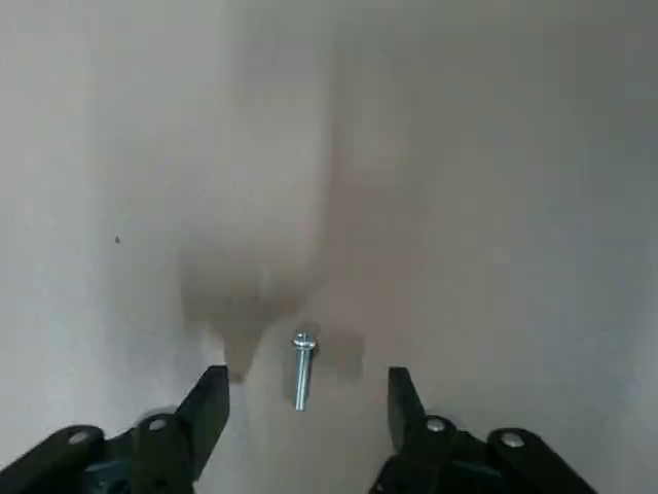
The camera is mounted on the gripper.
Q: displacement to the screw @ (302,371), fingertip origin, gripper axes
A: left by 0.003 meters / up by 0.002 meters / forward by 0.006 meters
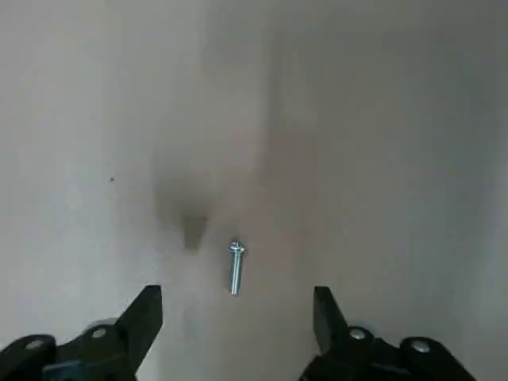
Q: displacement to the long screw @ (236,268), fingertip origin, gripper axes
A: left by 0.004 meters / up by 0.003 meters / forward by 0.030 meters
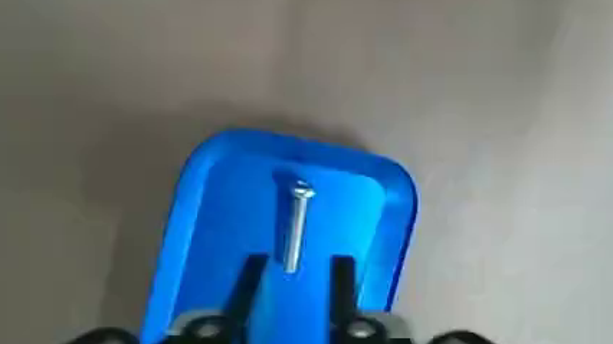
Q: displacement to the long silver screw @ (294,222), fingertip origin, gripper axes
A: left by 0.005 meters / up by 0.008 meters / forward by 0.030 meters
